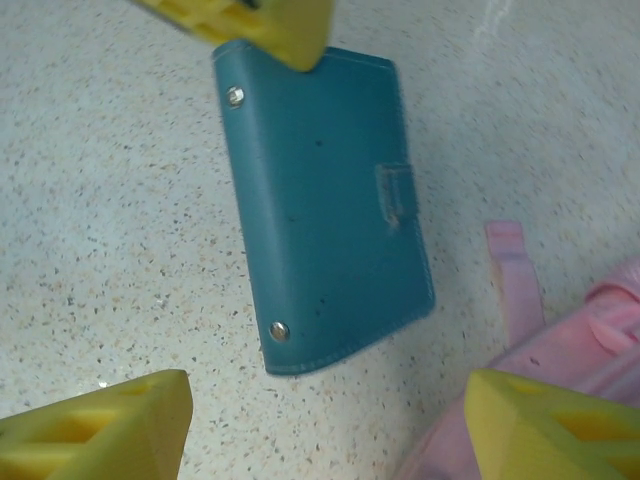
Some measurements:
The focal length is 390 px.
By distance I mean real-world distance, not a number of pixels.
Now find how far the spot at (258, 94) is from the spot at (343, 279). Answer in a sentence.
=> Between the spot at (343, 279) and the spot at (258, 94), the distance is 6.5cm.
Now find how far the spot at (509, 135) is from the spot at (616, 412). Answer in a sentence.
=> Between the spot at (616, 412) and the spot at (509, 135), the distance is 30.2cm.
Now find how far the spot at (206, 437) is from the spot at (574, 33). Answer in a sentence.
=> Between the spot at (574, 33) and the spot at (206, 437), the distance is 48.3cm.
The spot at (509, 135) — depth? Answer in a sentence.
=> The scene depth at the spot at (509, 135) is 32.4cm.
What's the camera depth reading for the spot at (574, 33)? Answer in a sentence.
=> The camera is separated from the spot at (574, 33) by 39.0cm.
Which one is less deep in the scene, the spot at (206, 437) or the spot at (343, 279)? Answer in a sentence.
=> Between the spot at (206, 437) and the spot at (343, 279), the one that comes first in depth is the spot at (343, 279).
